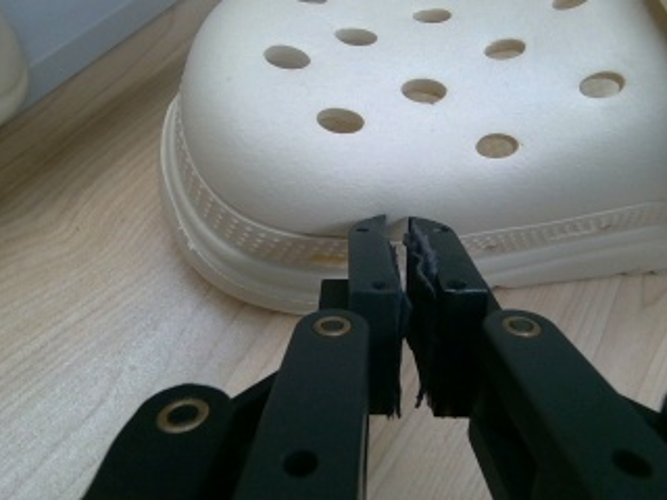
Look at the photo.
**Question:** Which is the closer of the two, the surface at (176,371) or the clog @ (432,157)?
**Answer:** The clog @ (432,157).

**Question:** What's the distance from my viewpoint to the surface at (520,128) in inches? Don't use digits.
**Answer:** Four inches.

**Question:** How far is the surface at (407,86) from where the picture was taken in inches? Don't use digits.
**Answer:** Five inches.

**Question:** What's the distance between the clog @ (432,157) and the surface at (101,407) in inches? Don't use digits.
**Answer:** Four inches.

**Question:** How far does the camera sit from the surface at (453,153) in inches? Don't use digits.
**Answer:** Four inches.

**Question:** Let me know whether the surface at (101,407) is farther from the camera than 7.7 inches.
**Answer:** No.

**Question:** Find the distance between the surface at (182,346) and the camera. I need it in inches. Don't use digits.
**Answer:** Five inches.

